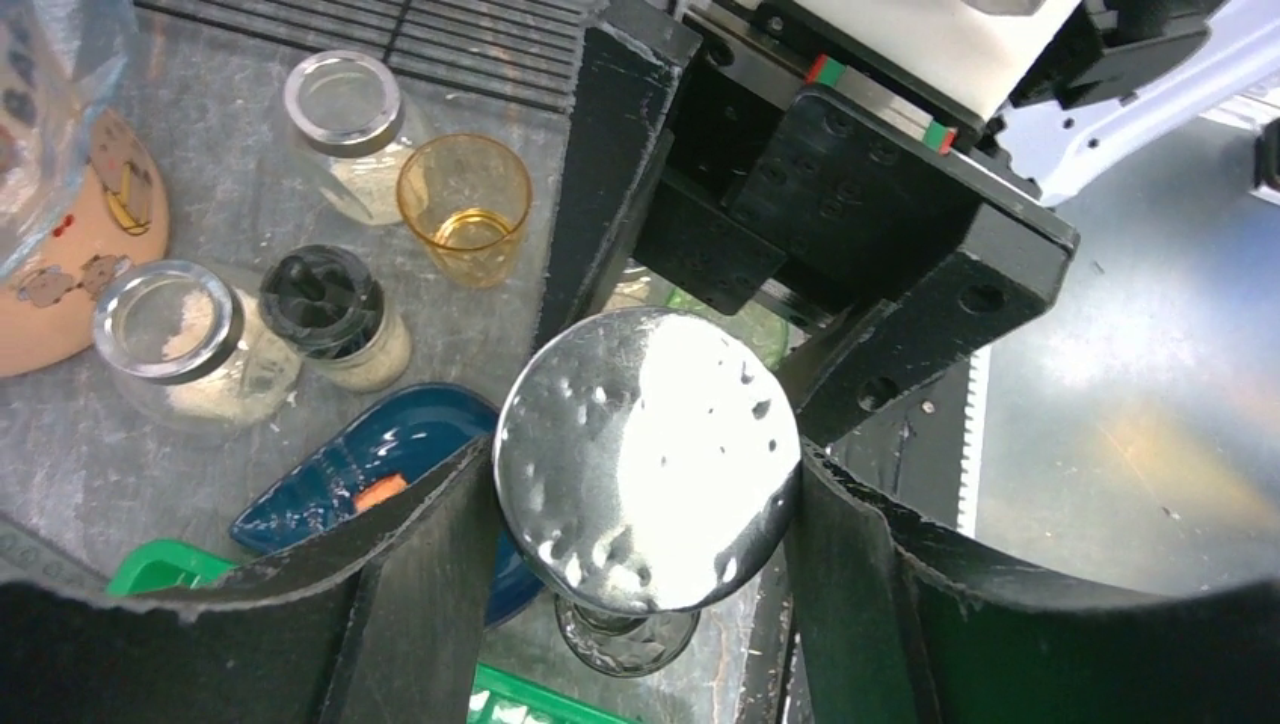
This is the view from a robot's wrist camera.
**Scanning the photo bottom row first and moving up, which gets encountered later, the black-lidded jar at 331,312 or the silver-lidded jar at 358,127?**
the silver-lidded jar

**With x increasing rightward, is the step dx from the silver-lidded jar at 358,127 to the image centre positive?**
yes

